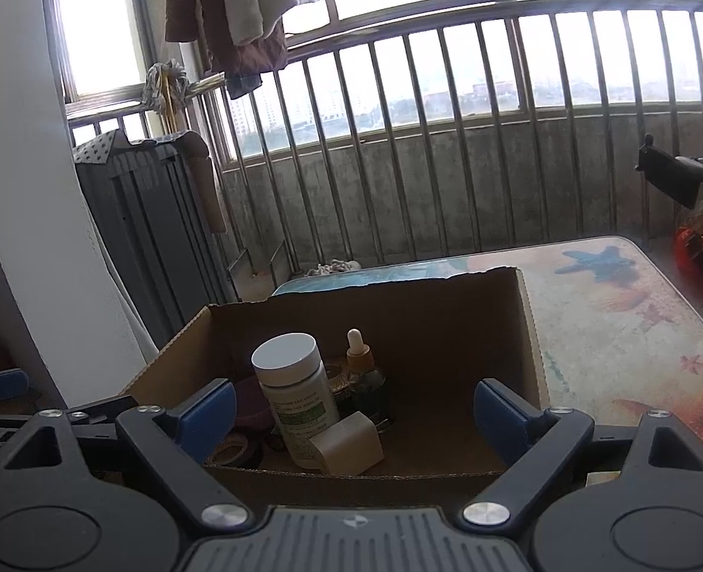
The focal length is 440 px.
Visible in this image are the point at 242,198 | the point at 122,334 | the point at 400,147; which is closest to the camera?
the point at 122,334

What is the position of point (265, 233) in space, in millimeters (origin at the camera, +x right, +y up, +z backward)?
(-421, 257, -2133)

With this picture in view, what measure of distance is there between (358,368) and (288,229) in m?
1.780

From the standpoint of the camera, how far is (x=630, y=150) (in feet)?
4.427

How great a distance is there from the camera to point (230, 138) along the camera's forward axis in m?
2.005

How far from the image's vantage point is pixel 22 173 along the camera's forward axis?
0.799 m

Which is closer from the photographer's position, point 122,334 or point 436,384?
point 436,384

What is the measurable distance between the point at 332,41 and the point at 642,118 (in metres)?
1.223

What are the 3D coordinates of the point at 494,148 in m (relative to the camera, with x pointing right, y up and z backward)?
(0.545, 0.522, -1.569)

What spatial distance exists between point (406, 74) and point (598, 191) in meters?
0.871

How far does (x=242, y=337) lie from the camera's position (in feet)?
1.427

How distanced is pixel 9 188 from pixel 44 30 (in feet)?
1.441

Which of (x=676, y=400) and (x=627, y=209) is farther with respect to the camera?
(x=627, y=209)

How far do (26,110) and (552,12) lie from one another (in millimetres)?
1669

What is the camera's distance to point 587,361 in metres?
0.377

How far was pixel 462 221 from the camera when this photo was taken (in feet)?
5.722

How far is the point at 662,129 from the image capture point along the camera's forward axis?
1.256 meters

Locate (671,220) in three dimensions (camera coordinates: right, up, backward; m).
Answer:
(1.247, 0.247, -1.382)

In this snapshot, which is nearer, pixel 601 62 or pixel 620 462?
pixel 620 462

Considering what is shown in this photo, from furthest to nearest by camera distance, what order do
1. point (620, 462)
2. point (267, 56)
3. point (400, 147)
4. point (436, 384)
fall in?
point (400, 147) → point (267, 56) → point (436, 384) → point (620, 462)

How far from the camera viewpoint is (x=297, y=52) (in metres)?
1.596

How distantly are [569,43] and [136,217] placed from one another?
1587 mm

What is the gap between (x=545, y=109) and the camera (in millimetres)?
1427
